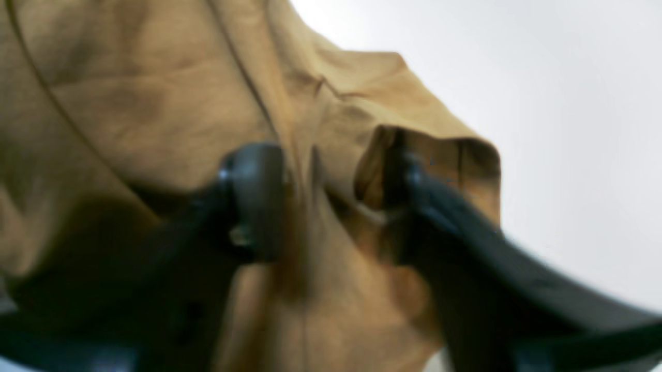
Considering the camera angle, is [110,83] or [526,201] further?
[526,201]

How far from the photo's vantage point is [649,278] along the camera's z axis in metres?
0.148

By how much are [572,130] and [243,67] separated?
0.167m

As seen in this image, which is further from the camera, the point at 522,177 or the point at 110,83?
the point at 522,177

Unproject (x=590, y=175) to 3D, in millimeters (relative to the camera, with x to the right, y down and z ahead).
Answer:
(136, -6, 148)

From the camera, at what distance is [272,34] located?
0.374 feet

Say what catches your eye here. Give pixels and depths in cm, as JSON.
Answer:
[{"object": "t-shirt", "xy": [155, 104], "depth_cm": 10.3}]

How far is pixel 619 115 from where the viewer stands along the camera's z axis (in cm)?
15.0

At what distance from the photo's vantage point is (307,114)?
11.4cm

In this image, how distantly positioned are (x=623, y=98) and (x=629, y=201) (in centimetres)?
5.6

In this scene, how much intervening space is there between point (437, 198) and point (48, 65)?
12.4 centimetres

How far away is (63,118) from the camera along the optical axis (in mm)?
88

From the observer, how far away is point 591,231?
0.482ft

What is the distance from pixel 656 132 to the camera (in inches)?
5.93

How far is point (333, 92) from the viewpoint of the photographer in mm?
113

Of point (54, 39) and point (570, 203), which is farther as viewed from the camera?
point (570, 203)

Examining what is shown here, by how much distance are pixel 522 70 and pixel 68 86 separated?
7.67 inches

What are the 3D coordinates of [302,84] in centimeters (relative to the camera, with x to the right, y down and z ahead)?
(-1.2, -4.1, 11.5)
